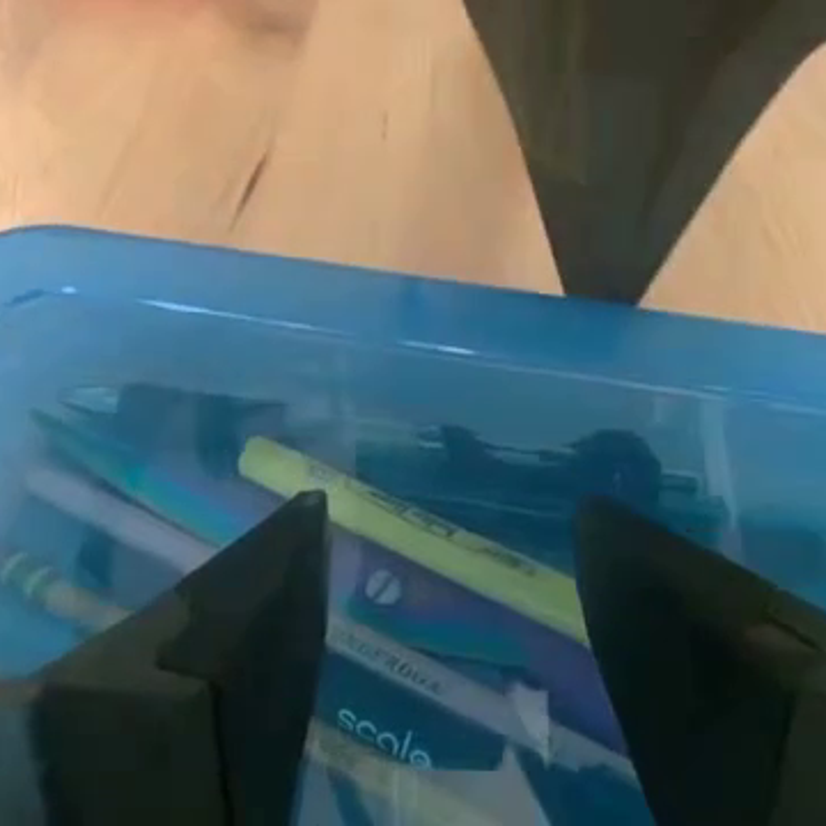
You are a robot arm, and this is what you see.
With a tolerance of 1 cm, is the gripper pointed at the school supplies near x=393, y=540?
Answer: Nope
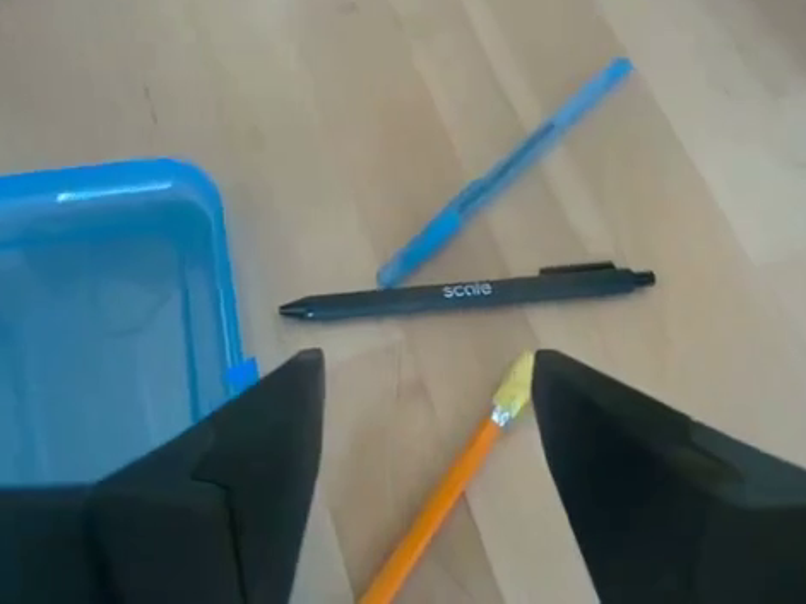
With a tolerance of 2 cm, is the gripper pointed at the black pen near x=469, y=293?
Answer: Nope
